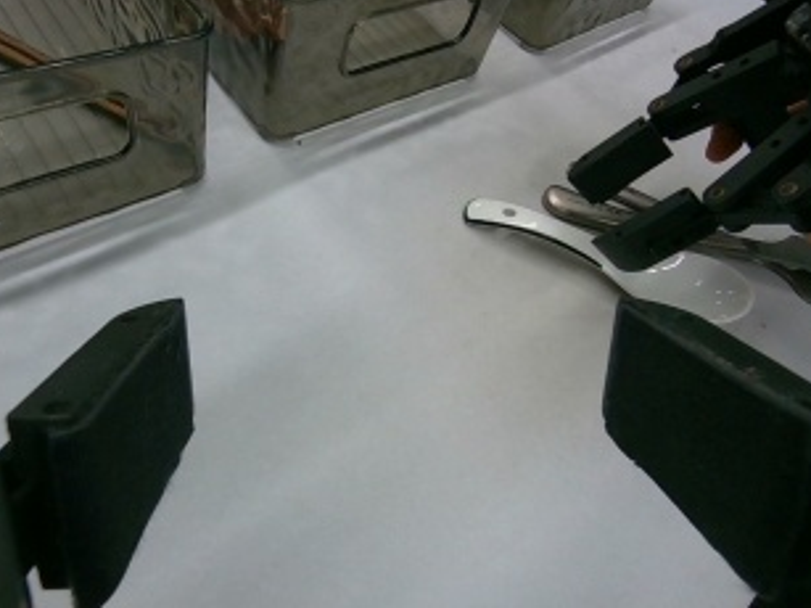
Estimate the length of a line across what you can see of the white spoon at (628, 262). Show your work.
Actual size ≈ 14.8 cm
Endpoints: (465, 208), (751, 303)
Size in pixels = √((751 - 465)² + (303 - 208)²) = 301 px
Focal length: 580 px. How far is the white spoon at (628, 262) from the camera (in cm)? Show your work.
Depth = focal length × actual size / size in pixels = 580 × 14.8 / 301 = 28.5 cm
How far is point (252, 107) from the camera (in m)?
0.276
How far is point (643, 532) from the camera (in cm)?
21.5
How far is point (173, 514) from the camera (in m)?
0.184
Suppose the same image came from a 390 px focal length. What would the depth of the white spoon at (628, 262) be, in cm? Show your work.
Depth = focal length × actual size / size in pixels = 390 × 14.8 / 301 = 19.2 cm
